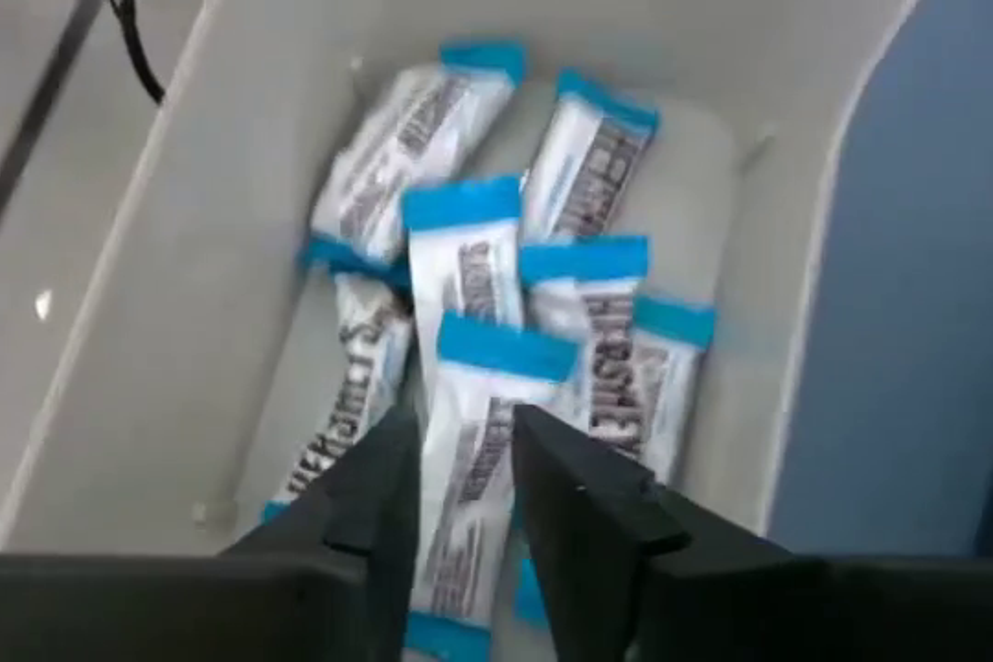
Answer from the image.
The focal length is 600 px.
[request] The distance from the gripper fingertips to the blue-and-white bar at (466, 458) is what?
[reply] 2.5 centimeters
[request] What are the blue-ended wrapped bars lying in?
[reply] A pale grey-white tub
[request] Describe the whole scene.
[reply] A pale, deep plastic tub holds several small bars in white wrappers with blue ends and dark lettering. Two black gripper fingers reach in from the bottom, over one of the bars. A blue surface is visible to the right of the tub, and a light surface with a dark cable is on the left.
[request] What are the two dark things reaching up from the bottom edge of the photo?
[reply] The gripper's fingers
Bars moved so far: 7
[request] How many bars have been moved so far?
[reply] 7 bars
